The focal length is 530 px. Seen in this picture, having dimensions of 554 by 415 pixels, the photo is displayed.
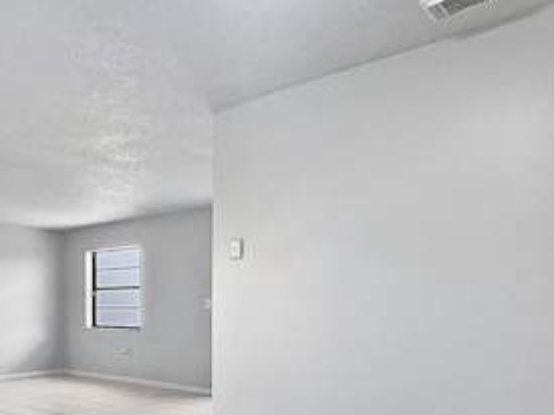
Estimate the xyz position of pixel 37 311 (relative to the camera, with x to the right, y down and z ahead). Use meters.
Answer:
(-3.90, 1.69, 8.14)

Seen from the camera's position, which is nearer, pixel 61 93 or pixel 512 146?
pixel 512 146

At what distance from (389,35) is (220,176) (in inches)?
52.9

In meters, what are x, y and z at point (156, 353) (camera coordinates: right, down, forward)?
(-1.76, 2.12, 7.29)

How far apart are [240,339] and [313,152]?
1224mm

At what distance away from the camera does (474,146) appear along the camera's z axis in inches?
106

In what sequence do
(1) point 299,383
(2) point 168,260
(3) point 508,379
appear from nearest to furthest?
(3) point 508,379
(1) point 299,383
(2) point 168,260

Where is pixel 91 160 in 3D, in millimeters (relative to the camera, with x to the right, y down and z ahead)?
(-1673, -381, 4792)

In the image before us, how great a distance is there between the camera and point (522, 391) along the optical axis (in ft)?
7.79

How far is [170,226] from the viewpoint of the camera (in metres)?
7.47

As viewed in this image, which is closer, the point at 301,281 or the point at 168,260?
the point at 301,281

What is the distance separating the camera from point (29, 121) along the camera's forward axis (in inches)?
149

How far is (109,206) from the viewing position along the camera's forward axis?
684 centimetres

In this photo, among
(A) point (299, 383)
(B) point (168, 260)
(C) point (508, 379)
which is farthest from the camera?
(B) point (168, 260)

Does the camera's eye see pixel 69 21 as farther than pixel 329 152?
No

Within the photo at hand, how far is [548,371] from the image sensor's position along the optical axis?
7.68 feet

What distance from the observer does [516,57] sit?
8.76ft

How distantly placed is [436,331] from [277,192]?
126 cm

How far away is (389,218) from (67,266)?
709 cm

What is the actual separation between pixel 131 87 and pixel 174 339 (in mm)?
4651

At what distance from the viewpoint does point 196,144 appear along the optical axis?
4.45 meters

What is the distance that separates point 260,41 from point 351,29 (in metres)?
0.43

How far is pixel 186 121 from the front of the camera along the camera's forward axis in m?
3.94
